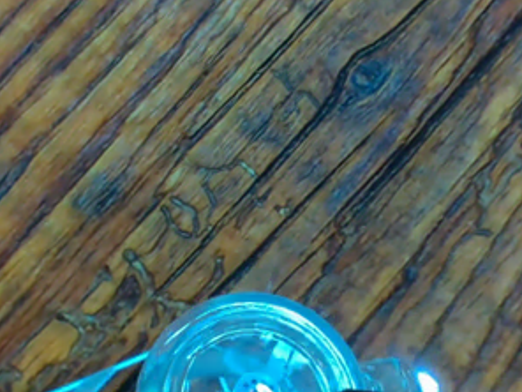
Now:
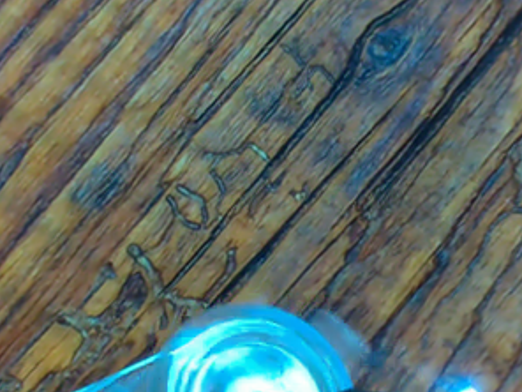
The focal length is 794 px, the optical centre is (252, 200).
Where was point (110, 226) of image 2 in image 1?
[108, 232]
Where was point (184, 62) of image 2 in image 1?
[181, 82]
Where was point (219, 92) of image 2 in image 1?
[213, 111]
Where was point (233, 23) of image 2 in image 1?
[228, 48]
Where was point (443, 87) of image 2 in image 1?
[418, 116]
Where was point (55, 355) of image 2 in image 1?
[53, 349]
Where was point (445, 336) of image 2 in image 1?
[409, 344]
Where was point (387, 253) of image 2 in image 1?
[360, 266]
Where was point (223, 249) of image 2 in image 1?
[211, 257]
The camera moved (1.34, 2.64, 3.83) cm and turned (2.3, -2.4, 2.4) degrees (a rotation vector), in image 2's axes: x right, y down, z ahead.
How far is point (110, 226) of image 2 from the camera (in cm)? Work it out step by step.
In image 1: (108, 232)
Lens distortion: small
Corrected for the turn = (108, 232) rotated by (-2.3, 2.4, -2.4) degrees = (144, 269)
Shift in y = 269 − 226 = 43 px
Pixels from centre = 269 − 200 = 69 px
Depth = (focal length × move down − pixels from centre × move ahead) ÷ shift = (794 × 2.64 − 69 × 3.83) ÷ 43 = (2096.16 − 264.27) ÷ 43 = 1831.89 ÷ 43 = 42.6 cm
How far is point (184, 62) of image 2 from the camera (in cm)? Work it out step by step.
In image 1: (181, 82)
Lens distortion: small
Corrected for the turn = (181, 82) rotated by (-2.3, 2.4, -2.4) degrees = (211, 117)
Shift in y = 117 − 62 = 55 px
Pixels from centre = 117 − 200 = -83 px
Depth = (focal length × move down − pixels from centre × move ahead) ÷ shift = (794 × 2.64 − (-83) × 3.83) ÷ 55 = (2096.16 − (-317.89)) ÷ 55 = 2414.05 ÷ 55 = 43.9 cm
